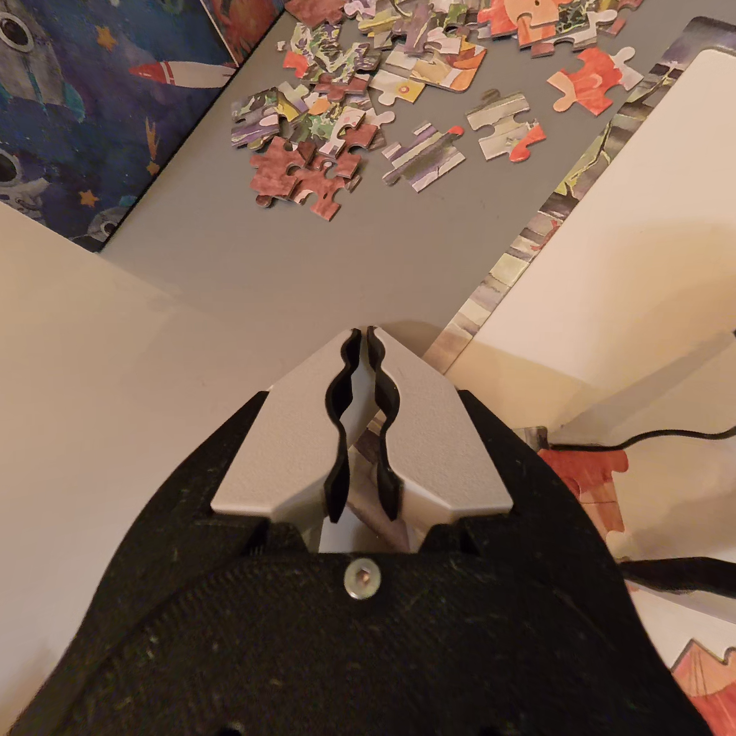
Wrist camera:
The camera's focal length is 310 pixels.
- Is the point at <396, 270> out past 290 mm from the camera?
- nope
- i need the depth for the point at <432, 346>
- 147 mm
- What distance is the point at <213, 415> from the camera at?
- 156 mm
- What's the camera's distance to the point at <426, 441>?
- 80 mm
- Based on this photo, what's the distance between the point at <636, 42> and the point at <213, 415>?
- 294 mm
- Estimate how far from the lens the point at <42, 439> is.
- 168 mm
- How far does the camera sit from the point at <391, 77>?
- 181 mm
